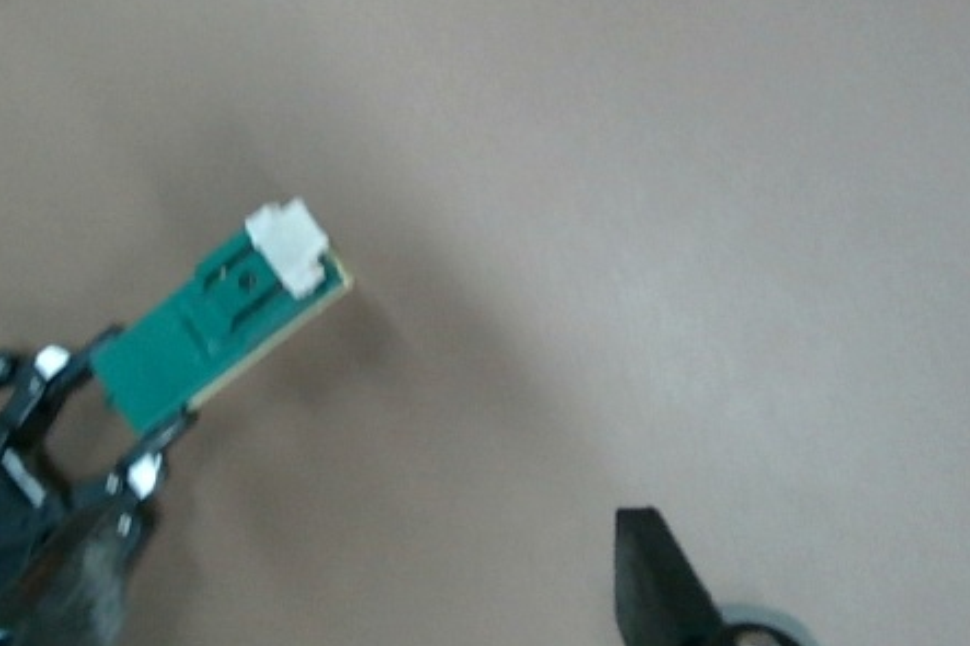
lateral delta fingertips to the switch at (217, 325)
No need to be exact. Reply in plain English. Close to 3 inches to the left.
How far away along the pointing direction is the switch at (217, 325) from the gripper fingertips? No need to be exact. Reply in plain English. Approx. 9 inches.
